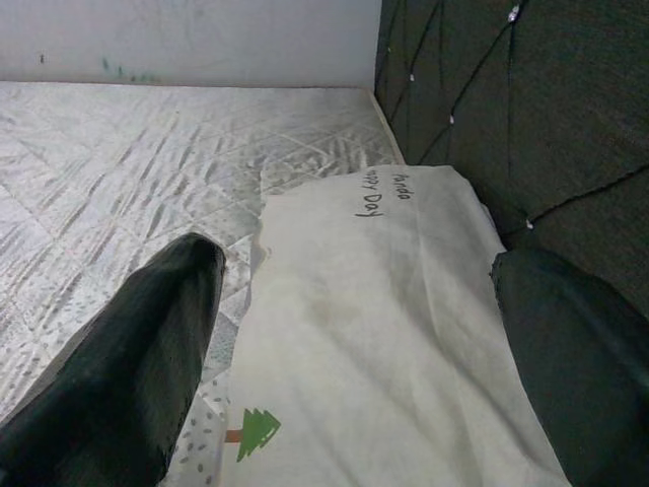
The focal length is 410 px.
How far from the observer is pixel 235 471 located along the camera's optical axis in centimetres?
31.8

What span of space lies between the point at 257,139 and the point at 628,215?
822 mm

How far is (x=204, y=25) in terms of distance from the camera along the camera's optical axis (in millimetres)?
1201

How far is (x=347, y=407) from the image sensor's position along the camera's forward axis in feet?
0.996

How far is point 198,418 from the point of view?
45.4 cm

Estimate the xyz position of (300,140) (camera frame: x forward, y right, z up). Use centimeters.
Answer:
(100.1, -5.8, 24.3)

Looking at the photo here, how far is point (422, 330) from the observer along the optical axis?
33.0 centimetres

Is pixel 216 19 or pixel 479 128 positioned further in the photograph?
pixel 216 19

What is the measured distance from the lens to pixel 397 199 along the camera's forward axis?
0.493 m

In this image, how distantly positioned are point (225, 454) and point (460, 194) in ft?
1.304

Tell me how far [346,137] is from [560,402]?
0.985m

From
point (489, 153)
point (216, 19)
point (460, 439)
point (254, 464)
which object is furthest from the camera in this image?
point (216, 19)

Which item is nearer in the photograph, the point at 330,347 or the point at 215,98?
the point at 330,347

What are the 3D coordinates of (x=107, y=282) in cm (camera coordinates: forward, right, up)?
(60.5, -31.6, -6.0)

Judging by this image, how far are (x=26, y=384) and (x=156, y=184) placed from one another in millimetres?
446

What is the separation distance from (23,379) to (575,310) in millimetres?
579

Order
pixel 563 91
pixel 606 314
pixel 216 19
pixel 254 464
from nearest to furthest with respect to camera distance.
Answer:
pixel 606 314, pixel 254 464, pixel 563 91, pixel 216 19

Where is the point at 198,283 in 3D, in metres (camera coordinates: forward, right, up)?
(0.082, -0.025, -0.008)

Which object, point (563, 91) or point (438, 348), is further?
point (563, 91)

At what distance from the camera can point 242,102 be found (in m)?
1.186

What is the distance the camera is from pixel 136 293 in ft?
0.228

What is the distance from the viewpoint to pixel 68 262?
63.8cm

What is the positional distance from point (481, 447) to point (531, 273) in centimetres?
22.7
